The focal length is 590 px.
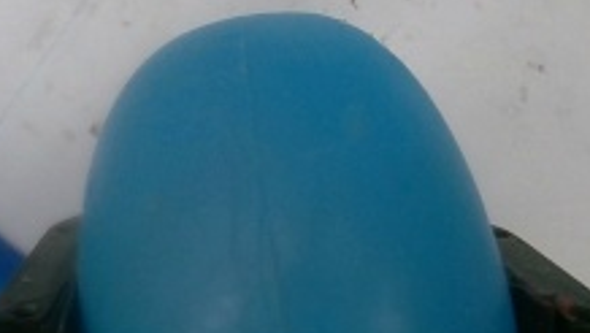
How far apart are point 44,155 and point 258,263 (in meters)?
0.24

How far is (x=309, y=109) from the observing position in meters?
0.09

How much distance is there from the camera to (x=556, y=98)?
0.962 feet

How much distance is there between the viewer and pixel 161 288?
72 millimetres

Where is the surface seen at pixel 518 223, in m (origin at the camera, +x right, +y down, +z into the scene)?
(0.108, 0.029, 0.303)

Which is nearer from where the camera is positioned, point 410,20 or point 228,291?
point 228,291

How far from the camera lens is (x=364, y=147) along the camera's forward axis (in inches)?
3.26

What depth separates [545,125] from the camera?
295 mm

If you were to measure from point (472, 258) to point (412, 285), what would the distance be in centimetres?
1.2

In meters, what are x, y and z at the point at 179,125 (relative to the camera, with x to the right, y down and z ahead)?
(-0.017, -0.006, 0.085)

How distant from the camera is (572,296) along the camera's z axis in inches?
3.29

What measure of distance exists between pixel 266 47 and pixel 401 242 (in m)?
0.04

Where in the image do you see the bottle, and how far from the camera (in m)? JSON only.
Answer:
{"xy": [293, 245], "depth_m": 0.073}

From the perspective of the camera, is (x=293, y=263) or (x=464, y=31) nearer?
(x=293, y=263)

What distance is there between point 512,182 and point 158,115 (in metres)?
0.25

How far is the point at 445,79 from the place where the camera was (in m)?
0.29

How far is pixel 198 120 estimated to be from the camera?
85 mm
